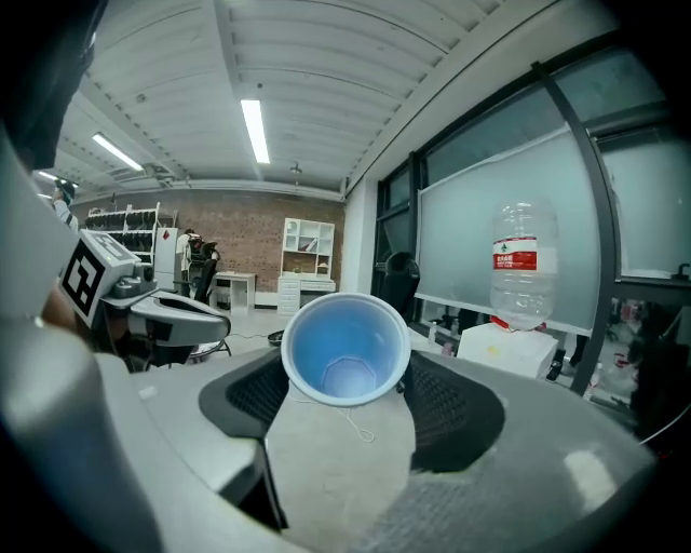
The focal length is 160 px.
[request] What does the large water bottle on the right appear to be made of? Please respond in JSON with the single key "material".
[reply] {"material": "clear plastic"}
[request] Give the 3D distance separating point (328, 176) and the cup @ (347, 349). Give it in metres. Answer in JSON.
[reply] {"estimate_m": 3.51}
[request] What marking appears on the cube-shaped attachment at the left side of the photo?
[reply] It bears a black and white square marker pattern.
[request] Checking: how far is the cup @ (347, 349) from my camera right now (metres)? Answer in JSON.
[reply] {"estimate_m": 0.10}
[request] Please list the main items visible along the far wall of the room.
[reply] Shelving, a desk, a white cabinet with drawers
